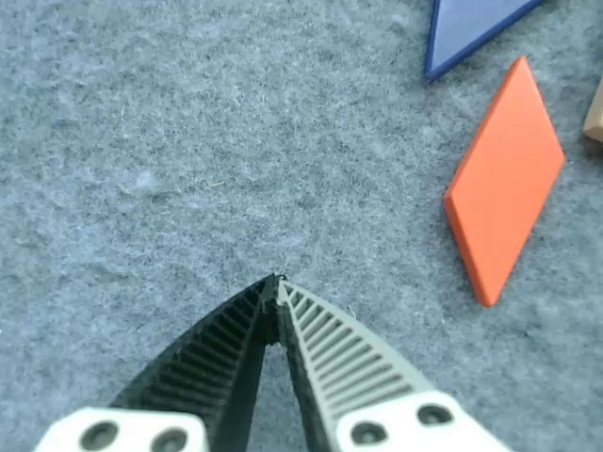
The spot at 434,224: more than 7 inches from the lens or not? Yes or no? No
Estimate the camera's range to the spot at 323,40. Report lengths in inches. 5.5
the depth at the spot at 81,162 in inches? 5.6
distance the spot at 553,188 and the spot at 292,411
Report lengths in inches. 4.1
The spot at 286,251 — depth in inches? 5.3
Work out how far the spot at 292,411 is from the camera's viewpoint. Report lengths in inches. 5.1
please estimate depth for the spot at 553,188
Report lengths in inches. 5.2
